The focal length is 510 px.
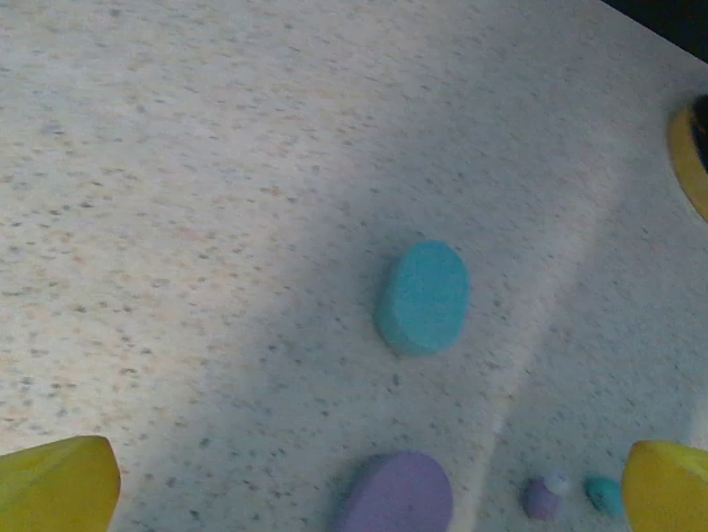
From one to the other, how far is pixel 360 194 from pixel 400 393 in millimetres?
110

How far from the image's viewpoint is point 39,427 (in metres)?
0.185

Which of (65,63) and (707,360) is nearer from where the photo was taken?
(65,63)

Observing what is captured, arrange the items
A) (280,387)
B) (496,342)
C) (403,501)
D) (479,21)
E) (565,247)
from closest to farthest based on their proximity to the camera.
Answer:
(403,501) → (280,387) → (496,342) → (565,247) → (479,21)

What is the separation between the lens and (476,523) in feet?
0.790

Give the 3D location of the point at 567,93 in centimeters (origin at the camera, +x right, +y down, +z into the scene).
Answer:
(17.2, -13.9, 40.8)

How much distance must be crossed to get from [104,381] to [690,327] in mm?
384

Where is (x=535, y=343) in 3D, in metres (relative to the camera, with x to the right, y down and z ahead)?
(0.107, 0.046, 0.298)

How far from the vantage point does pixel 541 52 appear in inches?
16.25

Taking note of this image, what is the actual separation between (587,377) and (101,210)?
0.282 m

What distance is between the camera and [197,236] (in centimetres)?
23.7

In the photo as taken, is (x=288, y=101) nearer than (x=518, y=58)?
Yes

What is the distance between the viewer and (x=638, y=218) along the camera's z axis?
1.269ft

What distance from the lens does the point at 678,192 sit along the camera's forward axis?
0.426m

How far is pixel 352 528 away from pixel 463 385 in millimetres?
102

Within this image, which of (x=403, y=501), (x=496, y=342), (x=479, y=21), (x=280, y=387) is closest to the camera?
(x=403, y=501)

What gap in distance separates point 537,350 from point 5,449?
26.1 centimetres

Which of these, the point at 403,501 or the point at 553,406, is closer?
the point at 403,501

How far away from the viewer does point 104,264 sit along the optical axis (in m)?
0.215

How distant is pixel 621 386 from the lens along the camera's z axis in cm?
31.5

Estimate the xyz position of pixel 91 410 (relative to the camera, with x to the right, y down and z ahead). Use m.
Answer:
(-0.101, 0.055, 0.193)

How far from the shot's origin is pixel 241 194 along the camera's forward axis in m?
0.254

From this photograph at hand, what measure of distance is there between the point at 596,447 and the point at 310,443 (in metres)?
0.175
